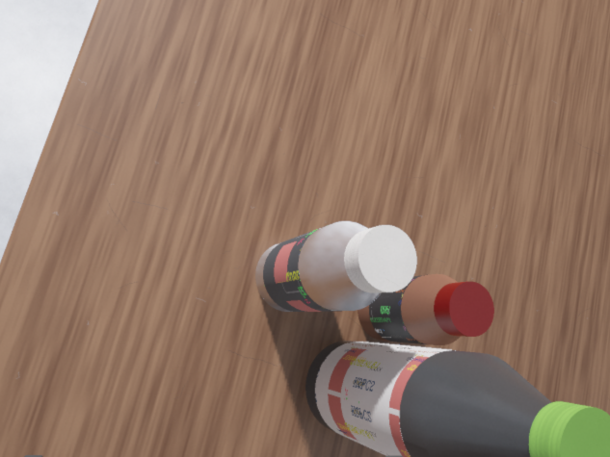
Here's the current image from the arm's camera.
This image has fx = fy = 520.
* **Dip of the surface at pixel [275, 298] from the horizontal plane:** 90 deg
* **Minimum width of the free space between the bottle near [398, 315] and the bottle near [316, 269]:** 3.1 cm
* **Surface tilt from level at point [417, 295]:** 65 deg
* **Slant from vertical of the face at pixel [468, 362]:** 26 deg
